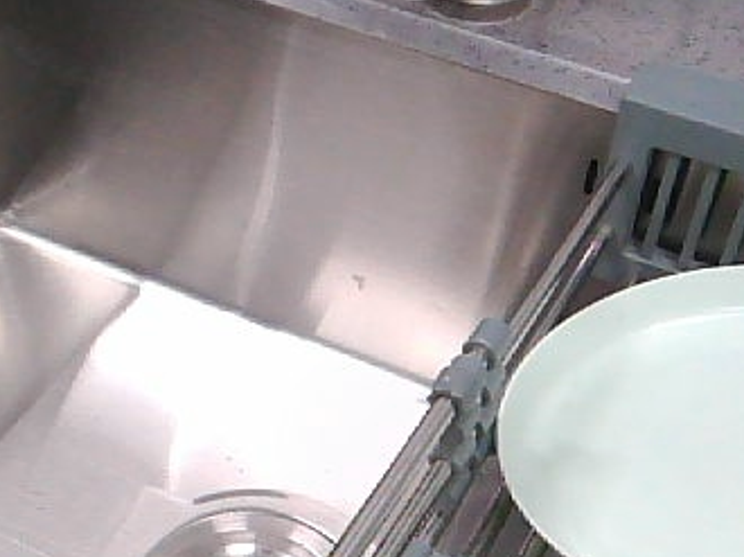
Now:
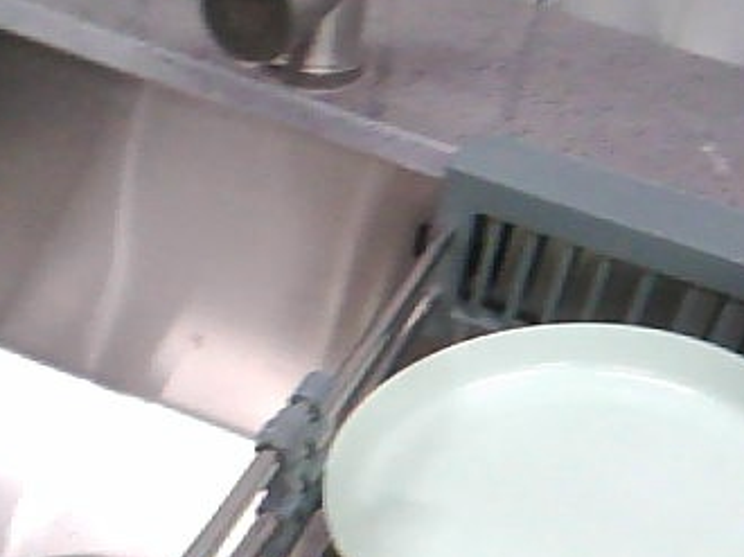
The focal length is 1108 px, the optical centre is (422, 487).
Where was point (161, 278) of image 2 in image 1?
[323, 218]
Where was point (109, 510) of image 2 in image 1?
[271, 451]
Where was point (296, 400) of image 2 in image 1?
[470, 347]
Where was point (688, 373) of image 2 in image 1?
out of view
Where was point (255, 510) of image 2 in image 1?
[428, 458]
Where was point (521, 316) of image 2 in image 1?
[700, 257]
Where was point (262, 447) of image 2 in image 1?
[437, 395]
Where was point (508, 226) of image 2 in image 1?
[686, 160]
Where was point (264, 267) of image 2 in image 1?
[428, 206]
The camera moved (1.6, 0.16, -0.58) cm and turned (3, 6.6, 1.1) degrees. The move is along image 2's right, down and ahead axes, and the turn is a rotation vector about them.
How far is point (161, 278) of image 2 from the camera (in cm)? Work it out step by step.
Same point in image 1: (323, 218)
Lens distortion: small
Corrected for the turn = (323, 218) rotated by (-3, -6.6, -1.1) degrees = (190, 278)
Shift in x = 190 − 161 = 29 px
Pixels from centre = 190 − 422 = -232 px
Depth = (focal length × move right − pixels from centre × move ahead) / shift = (1108 × 1.6 − (-232) × (-0.58)) / 29 = (1772.8 − 134.56) / 29 = 1638.24 / 29 = 56.5 cm
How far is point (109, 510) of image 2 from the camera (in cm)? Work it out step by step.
Same point in image 1: (271, 451)
Lens distortion: small
Corrected for the turn = (271, 451) rotated by (-3, -6.6, -1.1) degrees = (138, 513)
Shift in x = 138 − 109 = 29 px
Pixels from centre = 138 − 422 = -284 px
Depth = (focal length × move right − pixels from centre × move ahead) / shift = (1108 × 1.6 − (-284) × (-0.58)) / 29 = (1772.8 − 164.72) / 29 = 1608.08 / 29 = 55.5 cm
